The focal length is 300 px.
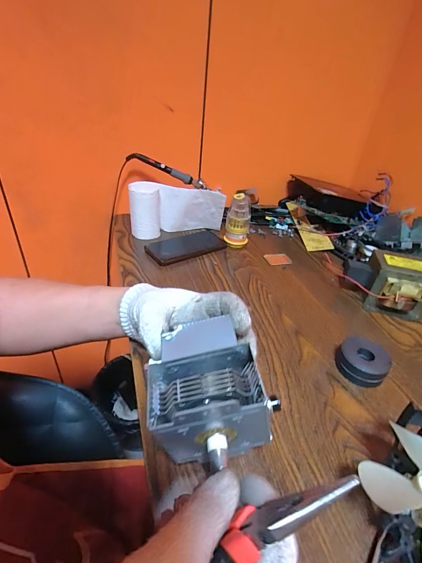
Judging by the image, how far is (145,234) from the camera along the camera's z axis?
25.52 inches

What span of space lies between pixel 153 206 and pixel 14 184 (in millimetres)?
358

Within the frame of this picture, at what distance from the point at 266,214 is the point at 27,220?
588 mm

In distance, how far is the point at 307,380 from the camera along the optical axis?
38.0cm

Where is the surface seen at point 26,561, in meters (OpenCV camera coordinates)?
(-0.168, 0.255, 0.272)

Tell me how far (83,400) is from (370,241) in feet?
2.174

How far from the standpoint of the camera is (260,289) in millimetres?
534

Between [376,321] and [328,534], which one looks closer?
[328,534]

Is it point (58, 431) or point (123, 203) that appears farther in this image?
point (123, 203)

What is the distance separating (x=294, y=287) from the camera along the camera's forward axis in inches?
21.19

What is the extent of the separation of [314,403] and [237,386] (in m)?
0.169

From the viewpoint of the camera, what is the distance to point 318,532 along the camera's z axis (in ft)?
0.828

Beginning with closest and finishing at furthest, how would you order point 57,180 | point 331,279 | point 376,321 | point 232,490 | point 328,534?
1. point 232,490
2. point 328,534
3. point 376,321
4. point 331,279
5. point 57,180

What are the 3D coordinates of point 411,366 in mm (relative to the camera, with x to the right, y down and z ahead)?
(276, 117, 412)

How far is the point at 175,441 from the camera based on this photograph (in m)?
0.278

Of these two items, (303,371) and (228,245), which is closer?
(303,371)

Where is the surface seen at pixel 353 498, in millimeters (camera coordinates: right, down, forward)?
(131, 200, 276)

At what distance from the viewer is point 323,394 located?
36.5 cm

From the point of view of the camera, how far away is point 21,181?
703 millimetres

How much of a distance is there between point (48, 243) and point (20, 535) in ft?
2.066

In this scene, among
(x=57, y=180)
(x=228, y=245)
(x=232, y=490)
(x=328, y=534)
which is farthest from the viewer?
(x=57, y=180)

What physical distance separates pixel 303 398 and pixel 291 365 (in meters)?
0.047

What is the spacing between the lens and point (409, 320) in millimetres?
485
